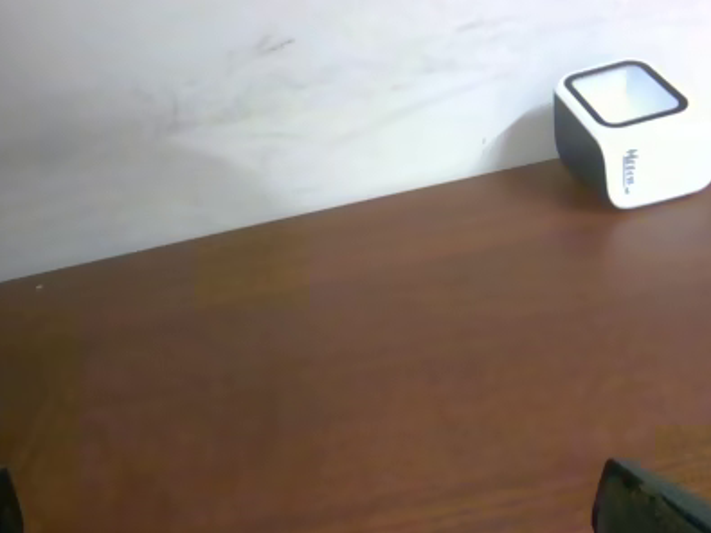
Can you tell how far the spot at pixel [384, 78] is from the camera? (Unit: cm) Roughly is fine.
Close to 58 cm.
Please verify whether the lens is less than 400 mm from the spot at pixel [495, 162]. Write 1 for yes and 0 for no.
0
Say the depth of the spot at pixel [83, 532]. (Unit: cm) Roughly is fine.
Estimated at 31 cm.
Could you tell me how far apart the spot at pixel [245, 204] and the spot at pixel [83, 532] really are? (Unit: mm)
About 393 mm apart.
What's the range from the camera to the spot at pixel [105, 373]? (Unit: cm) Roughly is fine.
Roughly 45 cm from the viewpoint.
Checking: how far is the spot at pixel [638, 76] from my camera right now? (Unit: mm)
Looks like 536 mm.
